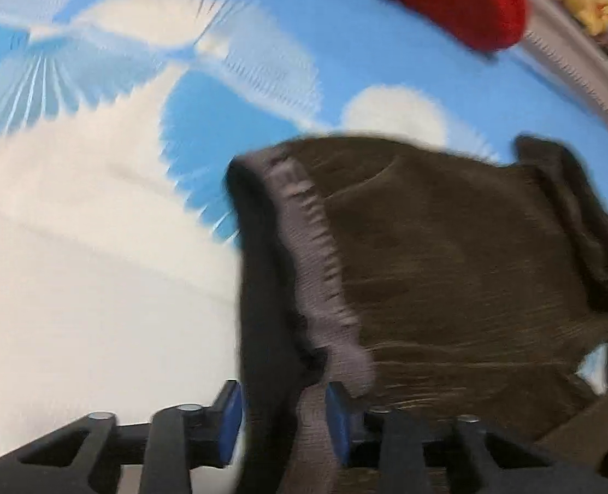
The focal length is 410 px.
Prompt: I want to know how far pixel [158, 63] is from the brown corduroy pants at [462, 277].
Response: 34.0cm.

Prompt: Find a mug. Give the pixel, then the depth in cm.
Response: I can't tell, because I don't see any mug.

